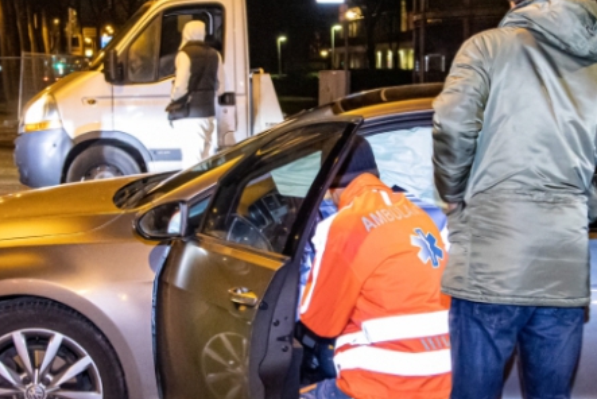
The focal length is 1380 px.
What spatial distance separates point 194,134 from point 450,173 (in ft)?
32.3

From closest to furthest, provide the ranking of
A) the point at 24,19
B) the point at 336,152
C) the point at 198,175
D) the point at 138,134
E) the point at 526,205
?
1. the point at 526,205
2. the point at 336,152
3. the point at 198,175
4. the point at 138,134
5. the point at 24,19

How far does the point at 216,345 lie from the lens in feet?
16.0

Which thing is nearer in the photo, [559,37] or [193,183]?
[559,37]

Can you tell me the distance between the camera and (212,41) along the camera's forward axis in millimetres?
13766

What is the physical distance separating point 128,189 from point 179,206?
94 centimetres

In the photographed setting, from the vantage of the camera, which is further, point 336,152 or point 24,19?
point 24,19

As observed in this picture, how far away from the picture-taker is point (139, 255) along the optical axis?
5599mm

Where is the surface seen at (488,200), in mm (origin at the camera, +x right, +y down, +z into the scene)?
(570, 2, 4125)

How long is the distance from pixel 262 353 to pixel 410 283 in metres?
0.56

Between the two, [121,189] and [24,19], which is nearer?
[121,189]

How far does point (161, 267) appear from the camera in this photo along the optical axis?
550cm

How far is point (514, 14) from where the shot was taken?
4.19 metres

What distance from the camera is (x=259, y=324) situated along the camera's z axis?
4.57 m

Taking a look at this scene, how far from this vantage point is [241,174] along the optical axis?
5496 millimetres

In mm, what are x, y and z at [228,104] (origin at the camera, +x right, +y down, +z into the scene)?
(-670, -911, 13368)

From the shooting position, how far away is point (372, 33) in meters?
72.0

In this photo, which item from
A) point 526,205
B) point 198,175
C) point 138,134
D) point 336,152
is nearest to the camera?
point 526,205

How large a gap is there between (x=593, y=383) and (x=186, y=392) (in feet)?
5.10

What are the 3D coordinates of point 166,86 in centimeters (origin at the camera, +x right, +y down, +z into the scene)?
(-132, -112, 1398)

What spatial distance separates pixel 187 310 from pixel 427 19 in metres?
52.2

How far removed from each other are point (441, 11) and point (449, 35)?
3.83ft

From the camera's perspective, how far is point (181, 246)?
5371 mm
